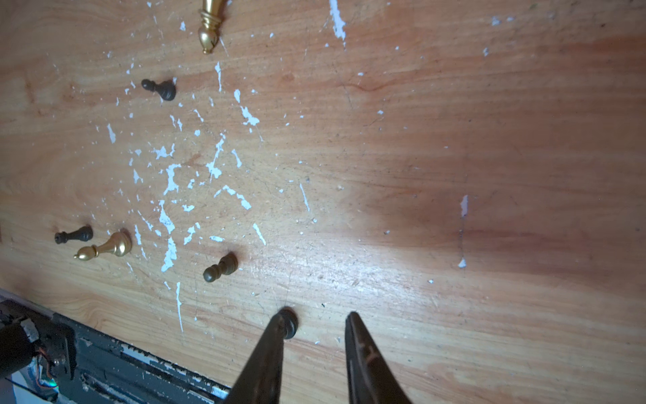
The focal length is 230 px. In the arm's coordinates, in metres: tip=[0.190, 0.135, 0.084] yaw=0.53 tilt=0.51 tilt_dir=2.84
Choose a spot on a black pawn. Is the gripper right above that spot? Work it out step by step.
Black pawn: at (290, 324)
Where the gripper would land: (353, 262)
Error right in the picture ≈ -0.048 m
Error up in the picture ≈ -0.054 m
Picture right, in the arm's axes = (cos(yaw), sin(yaw)) = (cos(0.53), sin(0.53)) = (0.863, 0.506)
Picture up, in the arm's axes = (-sin(yaw), cos(yaw)) = (-0.506, 0.863)
Move = error right * picture right + error up * picture up = -0.048 * (0.863, 0.506) + (-0.054) * (-0.506, 0.863) = (-0.014, -0.071) m
Target = tip + move = (0.190, 0.135) + (-0.014, -0.071) = (0.176, 0.064) m
Length of the move = sqrt((-0.014)^2 + (-0.071)^2) = 0.072 m
Lined up (within 0.02 m)? 0.072 >= 0.02, so no
